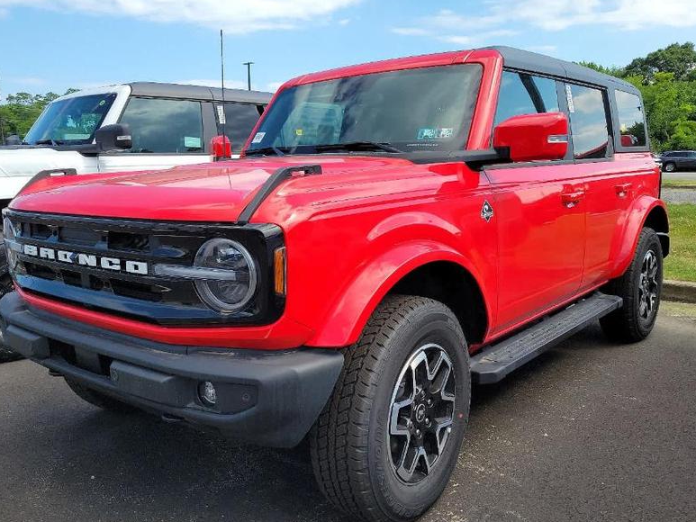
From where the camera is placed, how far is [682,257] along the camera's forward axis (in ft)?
24.9

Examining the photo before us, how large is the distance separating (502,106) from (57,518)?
275 cm

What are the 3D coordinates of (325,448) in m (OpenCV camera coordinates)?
(-0.08, 0.65, 2.25)

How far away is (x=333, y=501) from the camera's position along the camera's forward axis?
2.33 meters

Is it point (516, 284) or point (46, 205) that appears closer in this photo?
point (46, 205)

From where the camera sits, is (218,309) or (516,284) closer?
(218,309)

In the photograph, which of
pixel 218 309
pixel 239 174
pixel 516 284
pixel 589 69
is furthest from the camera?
pixel 589 69

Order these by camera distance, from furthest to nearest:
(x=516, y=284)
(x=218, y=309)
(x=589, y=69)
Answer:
1. (x=589, y=69)
2. (x=516, y=284)
3. (x=218, y=309)

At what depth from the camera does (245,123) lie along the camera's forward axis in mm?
6770

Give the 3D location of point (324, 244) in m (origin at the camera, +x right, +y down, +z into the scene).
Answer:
(-0.08, -0.05, 2.13)

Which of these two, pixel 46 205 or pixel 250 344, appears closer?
pixel 250 344

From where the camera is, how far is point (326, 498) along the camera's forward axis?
7.74ft

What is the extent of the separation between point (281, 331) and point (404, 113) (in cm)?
162

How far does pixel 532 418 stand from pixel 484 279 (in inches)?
42.8

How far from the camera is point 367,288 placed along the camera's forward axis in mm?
2248

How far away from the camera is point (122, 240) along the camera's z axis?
2261mm

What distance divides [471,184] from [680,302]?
4335 millimetres

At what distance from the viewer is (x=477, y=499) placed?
2.72 m

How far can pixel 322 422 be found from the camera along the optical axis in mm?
2252

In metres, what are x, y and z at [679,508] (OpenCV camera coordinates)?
(1.31, 0.98, 2.63)

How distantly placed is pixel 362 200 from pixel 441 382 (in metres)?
0.85

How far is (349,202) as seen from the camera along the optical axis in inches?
89.3

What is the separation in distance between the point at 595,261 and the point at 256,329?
9.14ft
